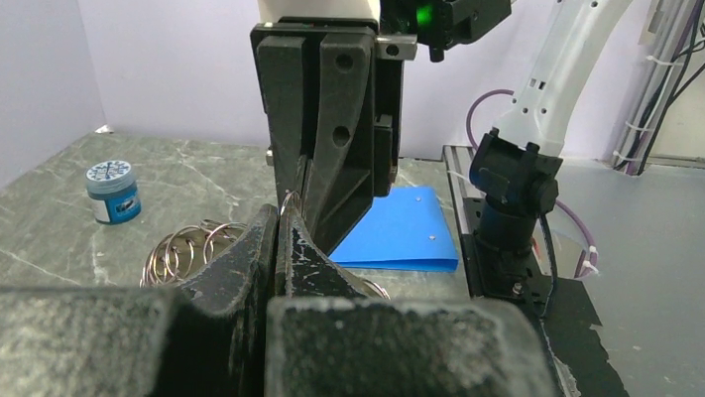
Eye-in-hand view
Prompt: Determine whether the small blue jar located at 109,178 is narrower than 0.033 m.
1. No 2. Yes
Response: 1

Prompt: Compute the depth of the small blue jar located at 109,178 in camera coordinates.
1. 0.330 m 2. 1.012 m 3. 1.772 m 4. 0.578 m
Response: 4

